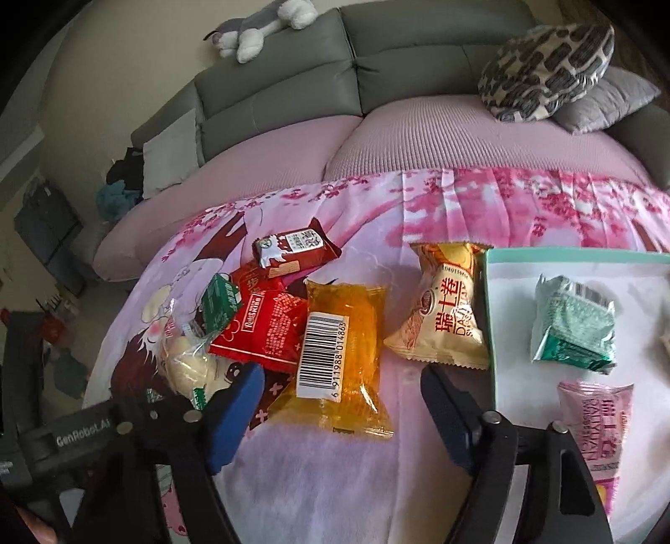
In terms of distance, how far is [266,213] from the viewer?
0.35 meters

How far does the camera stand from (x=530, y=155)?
273 millimetres

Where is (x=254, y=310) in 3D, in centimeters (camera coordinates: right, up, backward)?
(-5.8, -1.0, -16.9)

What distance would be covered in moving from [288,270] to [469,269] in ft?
0.54

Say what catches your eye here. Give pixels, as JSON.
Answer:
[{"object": "tray", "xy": [492, 318]}]

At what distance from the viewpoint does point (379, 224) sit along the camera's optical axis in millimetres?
264

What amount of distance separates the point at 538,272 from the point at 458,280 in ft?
0.28

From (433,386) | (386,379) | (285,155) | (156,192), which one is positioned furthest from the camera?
(156,192)

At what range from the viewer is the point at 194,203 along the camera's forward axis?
0.59 m

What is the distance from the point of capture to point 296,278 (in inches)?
9.92

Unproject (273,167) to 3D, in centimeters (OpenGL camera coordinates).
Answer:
(-15.5, 29.9, -53.6)

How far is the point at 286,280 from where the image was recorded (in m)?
0.25

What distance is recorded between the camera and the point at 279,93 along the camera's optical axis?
0.76m

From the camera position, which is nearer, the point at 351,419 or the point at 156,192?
the point at 351,419

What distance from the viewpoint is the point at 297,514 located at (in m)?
0.12

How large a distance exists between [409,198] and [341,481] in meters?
0.28

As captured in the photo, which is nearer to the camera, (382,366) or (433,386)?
(433,386)

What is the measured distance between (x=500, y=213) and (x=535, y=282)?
9.6cm
